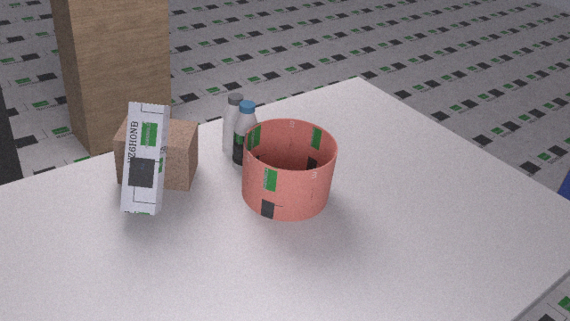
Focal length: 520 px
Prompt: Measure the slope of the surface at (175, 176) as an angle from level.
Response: ~90°

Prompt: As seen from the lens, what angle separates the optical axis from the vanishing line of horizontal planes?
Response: ~36°

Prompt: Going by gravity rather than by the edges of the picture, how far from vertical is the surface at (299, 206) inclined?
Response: ~1°

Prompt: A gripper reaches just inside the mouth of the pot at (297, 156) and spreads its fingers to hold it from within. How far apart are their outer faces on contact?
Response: ~16.3 centimetres

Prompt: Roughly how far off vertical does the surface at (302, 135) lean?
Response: ~0°

